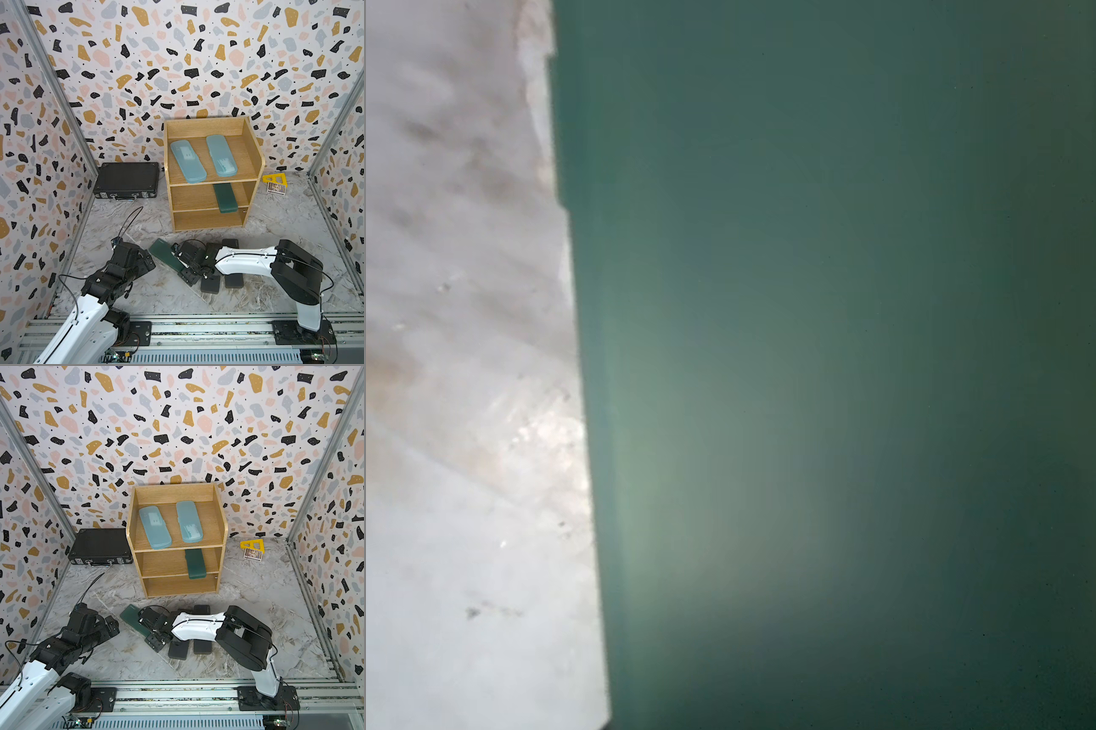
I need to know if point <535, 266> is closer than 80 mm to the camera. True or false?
false
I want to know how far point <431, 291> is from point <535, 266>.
about 17 mm
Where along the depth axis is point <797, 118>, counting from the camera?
about 90 mm
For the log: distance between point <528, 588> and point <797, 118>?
about 84 mm
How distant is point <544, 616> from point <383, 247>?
about 62 mm
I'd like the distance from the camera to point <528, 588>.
about 107 mm
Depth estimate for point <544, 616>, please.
about 106 mm
